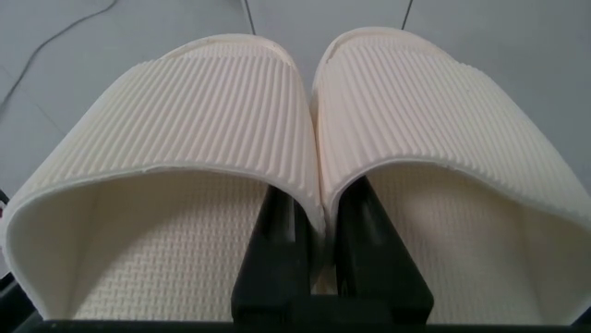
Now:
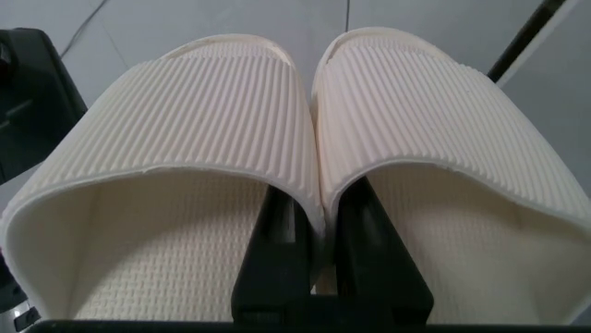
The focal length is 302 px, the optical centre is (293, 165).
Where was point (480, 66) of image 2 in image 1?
hidden
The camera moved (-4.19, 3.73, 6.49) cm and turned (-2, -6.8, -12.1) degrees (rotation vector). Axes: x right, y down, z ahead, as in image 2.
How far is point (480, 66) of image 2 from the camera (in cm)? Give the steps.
In image 1: hidden, so can't triangulate
Depth by eye ≈ 36.8 cm
